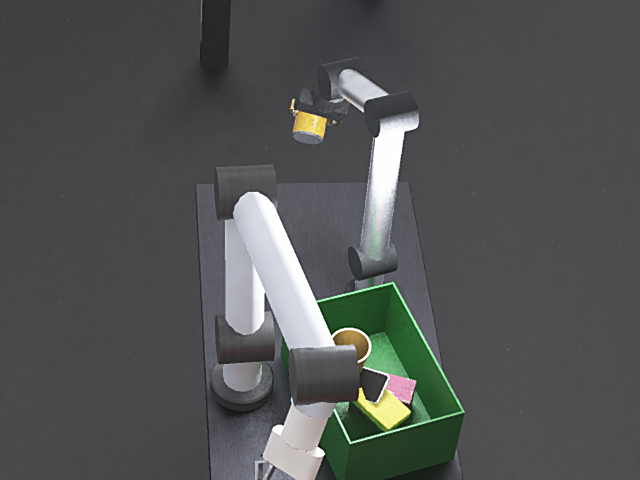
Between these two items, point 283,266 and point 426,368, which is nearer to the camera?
point 283,266

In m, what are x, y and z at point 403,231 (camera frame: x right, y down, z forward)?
(0.205, -0.021, 3.828)

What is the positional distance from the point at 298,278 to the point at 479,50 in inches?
100.82

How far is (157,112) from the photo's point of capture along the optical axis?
16.543ft

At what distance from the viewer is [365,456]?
3.226m

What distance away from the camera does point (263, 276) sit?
3.021m

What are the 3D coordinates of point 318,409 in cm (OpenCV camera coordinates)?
(-0.3, 31.4, 288.9)

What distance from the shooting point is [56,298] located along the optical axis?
14.676 feet

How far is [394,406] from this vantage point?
332.9 cm

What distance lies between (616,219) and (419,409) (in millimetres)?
1639

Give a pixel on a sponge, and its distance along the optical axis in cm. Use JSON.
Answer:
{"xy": [383, 411], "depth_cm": 331.5}

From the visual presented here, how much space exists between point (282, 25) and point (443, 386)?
2359 mm

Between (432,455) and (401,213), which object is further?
(401,213)

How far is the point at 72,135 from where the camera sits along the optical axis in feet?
16.204

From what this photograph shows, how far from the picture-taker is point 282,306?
2964 millimetres

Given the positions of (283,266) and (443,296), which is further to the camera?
(443,296)

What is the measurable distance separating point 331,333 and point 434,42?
6.895 feet

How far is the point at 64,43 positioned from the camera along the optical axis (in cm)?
524.1
